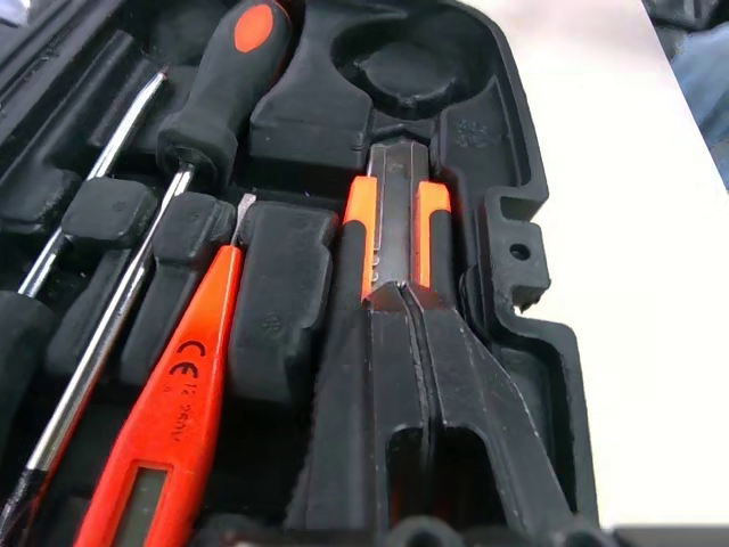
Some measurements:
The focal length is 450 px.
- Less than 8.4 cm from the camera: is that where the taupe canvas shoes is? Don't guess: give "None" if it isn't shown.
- None
- How much distance separates the camera from the utility knife? Don't guess: give "None" if it isn't shown.
- 11.5 cm
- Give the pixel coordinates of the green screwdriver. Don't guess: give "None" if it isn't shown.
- None
- distance from camera to the tester screwdriver seen at (171, 400)? Don't guess: give "None" if it isn't shown.
- 8.5 cm
